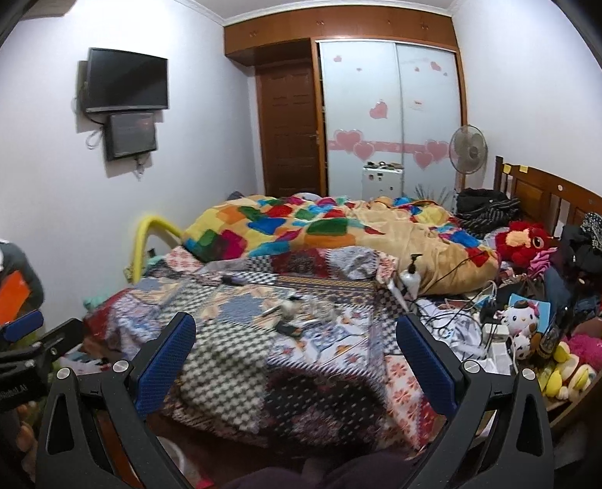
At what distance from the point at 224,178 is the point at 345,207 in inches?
61.89

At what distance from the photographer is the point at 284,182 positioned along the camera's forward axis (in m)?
3.16

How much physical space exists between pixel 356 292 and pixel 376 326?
0.385 ft

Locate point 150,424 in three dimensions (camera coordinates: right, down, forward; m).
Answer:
(-0.599, 0.719, 0.599)

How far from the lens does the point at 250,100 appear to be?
274.1 centimetres

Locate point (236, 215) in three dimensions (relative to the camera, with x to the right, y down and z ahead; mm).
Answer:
(-303, -136, 1096)

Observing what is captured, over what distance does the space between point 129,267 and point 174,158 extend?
0.92 meters

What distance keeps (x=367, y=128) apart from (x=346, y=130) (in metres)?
0.21

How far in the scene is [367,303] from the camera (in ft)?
1.95

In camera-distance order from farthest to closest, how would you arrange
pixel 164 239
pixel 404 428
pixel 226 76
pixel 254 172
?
pixel 254 172 → pixel 226 76 → pixel 164 239 → pixel 404 428

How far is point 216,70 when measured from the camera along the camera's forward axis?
75.36 inches

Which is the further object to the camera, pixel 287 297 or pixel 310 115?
pixel 310 115

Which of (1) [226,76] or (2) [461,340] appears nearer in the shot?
(2) [461,340]

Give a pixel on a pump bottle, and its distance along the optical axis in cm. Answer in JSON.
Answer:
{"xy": [411, 275], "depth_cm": 65.7}

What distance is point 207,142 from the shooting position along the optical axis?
202.4 centimetres

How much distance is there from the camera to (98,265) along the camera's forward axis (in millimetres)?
1011

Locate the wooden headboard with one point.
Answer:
[552, 198]

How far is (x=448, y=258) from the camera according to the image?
0.72 meters

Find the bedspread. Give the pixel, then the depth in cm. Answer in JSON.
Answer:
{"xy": [262, 361], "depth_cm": 45.0}

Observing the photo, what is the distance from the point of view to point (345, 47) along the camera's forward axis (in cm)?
175.6
